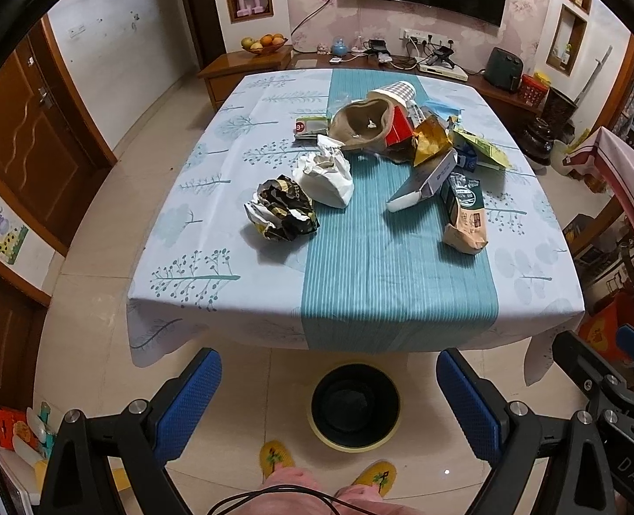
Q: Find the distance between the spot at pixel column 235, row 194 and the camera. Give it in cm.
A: Approx. 36.6 cm
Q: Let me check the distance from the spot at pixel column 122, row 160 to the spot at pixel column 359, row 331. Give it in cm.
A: Approx. 225.4 cm
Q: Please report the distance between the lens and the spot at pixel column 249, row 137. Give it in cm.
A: Approx. 44.0 cm
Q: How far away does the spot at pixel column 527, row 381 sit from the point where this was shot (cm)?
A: Approx. 37.4 cm
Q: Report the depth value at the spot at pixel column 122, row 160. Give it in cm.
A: Approx. 163.3 cm
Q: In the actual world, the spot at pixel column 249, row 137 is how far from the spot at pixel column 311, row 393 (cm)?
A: Approx. 56.8 cm
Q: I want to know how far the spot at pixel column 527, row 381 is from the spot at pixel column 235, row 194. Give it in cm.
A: Approx. 63.2 cm
